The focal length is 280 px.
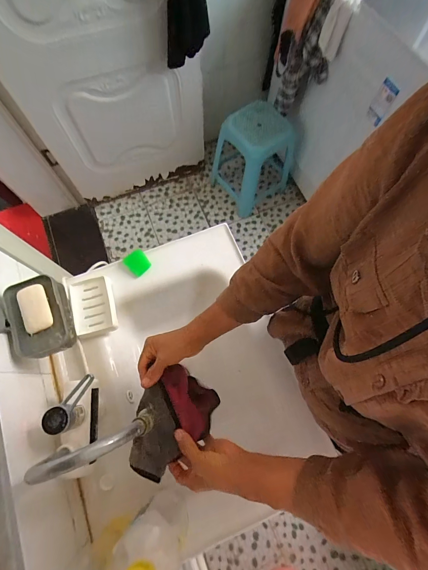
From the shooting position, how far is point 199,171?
1.704 metres

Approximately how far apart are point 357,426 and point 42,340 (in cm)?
52.2

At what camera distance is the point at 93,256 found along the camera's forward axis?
183.8 centimetres

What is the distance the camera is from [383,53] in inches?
42.27

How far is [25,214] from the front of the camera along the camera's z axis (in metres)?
1.761

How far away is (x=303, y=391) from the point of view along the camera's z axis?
492 mm

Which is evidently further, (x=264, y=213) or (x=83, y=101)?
(x=264, y=213)

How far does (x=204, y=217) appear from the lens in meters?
1.638

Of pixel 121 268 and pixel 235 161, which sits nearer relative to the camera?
pixel 121 268

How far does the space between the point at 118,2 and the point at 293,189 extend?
1.129 meters

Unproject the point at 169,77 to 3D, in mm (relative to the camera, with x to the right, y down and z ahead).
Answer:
(-179, -841, 1141)

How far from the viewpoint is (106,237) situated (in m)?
1.564

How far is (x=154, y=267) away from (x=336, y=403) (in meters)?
0.460

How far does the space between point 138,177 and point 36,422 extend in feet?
4.558

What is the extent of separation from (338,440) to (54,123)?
149.5cm

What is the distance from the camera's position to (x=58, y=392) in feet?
1.896

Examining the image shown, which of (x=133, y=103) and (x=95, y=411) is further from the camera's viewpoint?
(x=133, y=103)

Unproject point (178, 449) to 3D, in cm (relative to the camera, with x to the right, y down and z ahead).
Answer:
(-5.8, 26.4, 45.3)

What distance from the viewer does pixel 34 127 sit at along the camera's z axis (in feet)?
3.952

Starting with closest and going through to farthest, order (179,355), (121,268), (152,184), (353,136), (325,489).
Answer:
(325,489)
(179,355)
(121,268)
(353,136)
(152,184)

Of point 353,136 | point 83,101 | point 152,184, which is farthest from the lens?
point 152,184

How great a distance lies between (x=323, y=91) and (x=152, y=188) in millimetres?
976

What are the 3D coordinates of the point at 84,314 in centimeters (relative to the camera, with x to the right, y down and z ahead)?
(-28.4, 6.6, 62.1)
